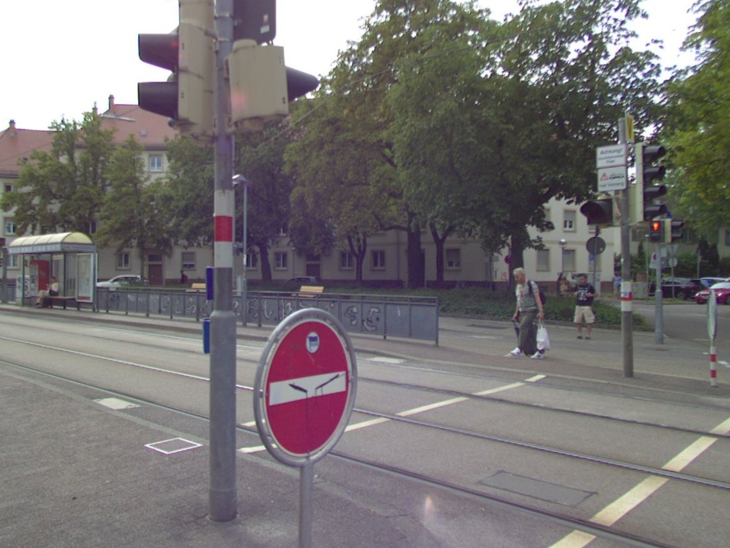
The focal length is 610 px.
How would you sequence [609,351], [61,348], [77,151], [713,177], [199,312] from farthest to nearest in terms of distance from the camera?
[77,151]
[713,177]
[199,312]
[609,351]
[61,348]

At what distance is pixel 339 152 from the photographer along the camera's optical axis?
26802 millimetres

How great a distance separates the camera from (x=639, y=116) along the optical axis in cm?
2000

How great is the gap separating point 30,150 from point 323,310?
1766 inches

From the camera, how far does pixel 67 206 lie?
47416mm

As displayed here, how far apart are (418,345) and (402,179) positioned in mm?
15250

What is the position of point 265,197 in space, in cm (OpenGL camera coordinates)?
(-603, 448, -3624)

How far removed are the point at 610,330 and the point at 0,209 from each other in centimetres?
5161

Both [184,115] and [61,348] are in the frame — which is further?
[61,348]

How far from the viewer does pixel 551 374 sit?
909 cm

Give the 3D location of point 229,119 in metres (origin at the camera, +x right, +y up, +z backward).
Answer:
(-0.78, 0.86, -3.42)

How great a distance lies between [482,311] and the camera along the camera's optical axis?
2143 cm

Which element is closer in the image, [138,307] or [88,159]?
[138,307]

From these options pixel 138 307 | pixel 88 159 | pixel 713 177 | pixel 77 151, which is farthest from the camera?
pixel 77 151

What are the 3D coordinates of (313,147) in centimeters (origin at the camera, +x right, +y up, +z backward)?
(-237, 559, -2765)

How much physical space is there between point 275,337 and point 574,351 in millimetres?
6147

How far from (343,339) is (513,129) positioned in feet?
36.8

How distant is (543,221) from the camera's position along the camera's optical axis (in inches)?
864

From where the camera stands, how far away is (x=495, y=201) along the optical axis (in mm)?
20119

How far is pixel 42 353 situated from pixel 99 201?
3966cm

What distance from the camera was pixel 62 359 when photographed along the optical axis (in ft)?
31.8

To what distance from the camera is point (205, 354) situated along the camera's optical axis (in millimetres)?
10586
